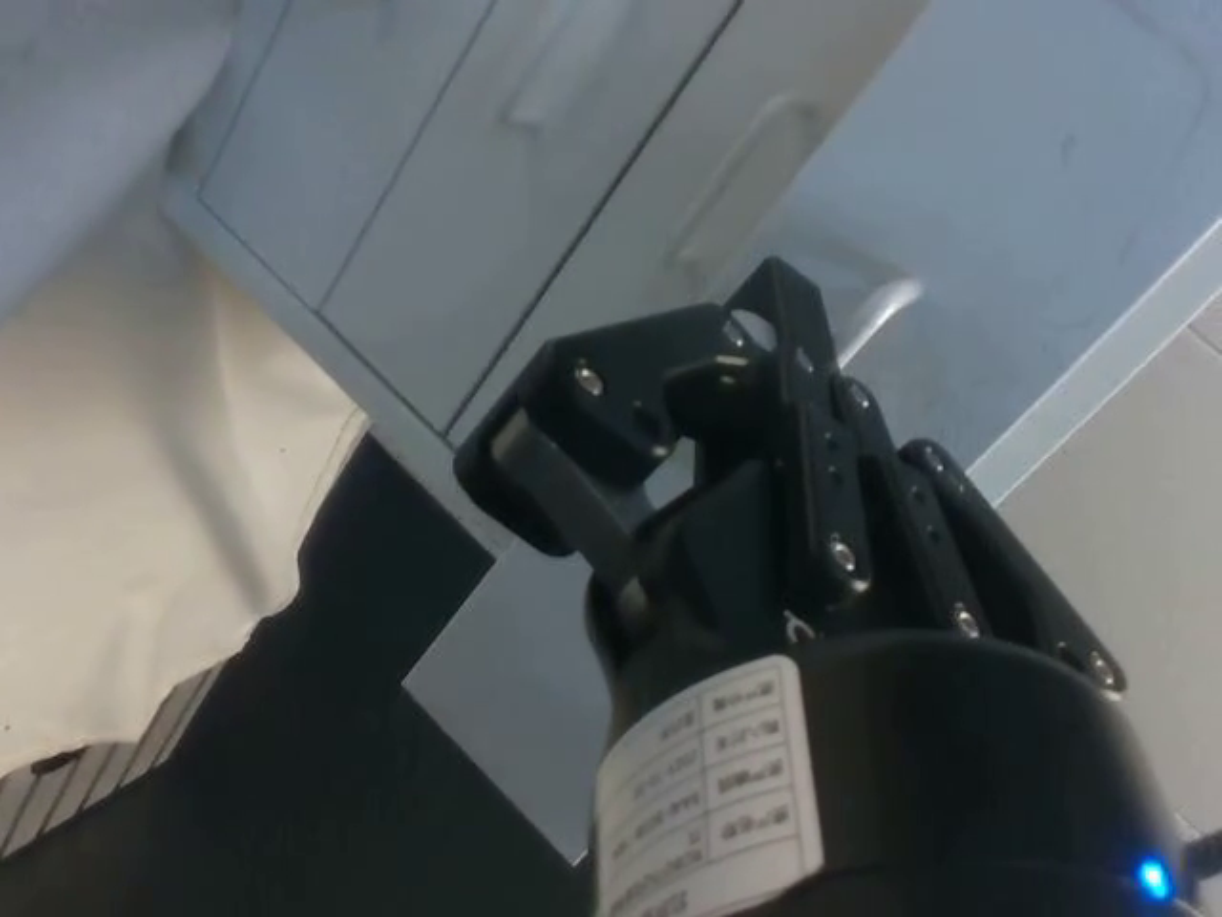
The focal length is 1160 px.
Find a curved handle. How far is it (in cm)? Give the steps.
Position in the image: (583, 33)
Edges: (540, 48), (592, 72)
Apparent size = √((592 − 540)² + (72 − 48)²) = 57 px
True size ≈ 2.1 cm
Depth = focal length × true size ÷ apparent size = 1160 × 2.1 ÷ 57 = 42.7 cm
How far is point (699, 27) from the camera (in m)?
0.389
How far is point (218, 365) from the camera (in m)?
0.643
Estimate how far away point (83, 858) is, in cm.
103.3
